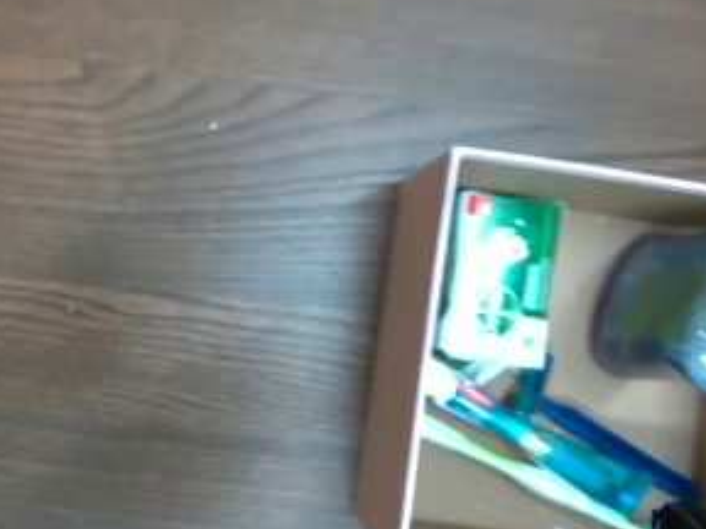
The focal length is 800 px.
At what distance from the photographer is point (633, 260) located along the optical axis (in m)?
0.44

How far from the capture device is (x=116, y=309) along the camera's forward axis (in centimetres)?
41.7

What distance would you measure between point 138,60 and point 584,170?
238mm

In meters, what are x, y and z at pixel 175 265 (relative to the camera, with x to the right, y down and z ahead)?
(-0.097, 0.001, 0.423)

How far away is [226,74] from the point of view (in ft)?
1.42

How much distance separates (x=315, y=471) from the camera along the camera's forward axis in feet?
1.41

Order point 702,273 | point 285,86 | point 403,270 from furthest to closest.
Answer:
point 285,86
point 403,270
point 702,273

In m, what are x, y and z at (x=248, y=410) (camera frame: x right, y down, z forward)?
(-0.057, 0.078, 0.426)

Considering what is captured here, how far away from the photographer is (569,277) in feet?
1.50

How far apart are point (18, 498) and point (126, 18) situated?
26.5 centimetres

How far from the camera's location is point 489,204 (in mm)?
423

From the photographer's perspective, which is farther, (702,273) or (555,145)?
(555,145)

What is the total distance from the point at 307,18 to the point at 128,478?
0.27m

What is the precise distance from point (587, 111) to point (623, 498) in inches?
8.39

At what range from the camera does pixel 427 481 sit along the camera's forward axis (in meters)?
0.44

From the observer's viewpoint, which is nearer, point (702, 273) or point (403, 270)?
point (702, 273)

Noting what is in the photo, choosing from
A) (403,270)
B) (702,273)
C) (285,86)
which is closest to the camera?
(702,273)

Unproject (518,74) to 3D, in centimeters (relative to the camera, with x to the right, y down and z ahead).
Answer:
(9.2, -10.7, 45.9)

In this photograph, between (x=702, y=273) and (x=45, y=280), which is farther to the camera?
(x=45, y=280)

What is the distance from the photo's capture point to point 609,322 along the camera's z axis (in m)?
0.44

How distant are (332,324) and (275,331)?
3.1cm

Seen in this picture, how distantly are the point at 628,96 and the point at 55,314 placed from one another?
1.122ft

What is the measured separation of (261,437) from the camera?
1.401ft
